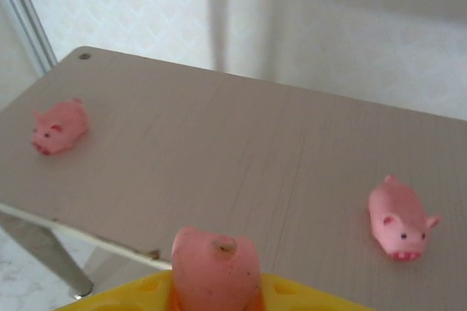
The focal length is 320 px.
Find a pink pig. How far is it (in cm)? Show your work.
Position in the image: (400, 224)
Opposite edges: (378, 241), (419, 200)
Apparent span = √((419 − 378)² + (241 − 200)²) = 58 px
True span ≈ 3.4 cm
Distance = focal length × true span / apparent span = 320 × 3.4 / 58 = 18.8 cm
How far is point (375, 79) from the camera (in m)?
0.459
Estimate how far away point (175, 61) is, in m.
0.590
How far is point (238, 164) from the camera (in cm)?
24.3
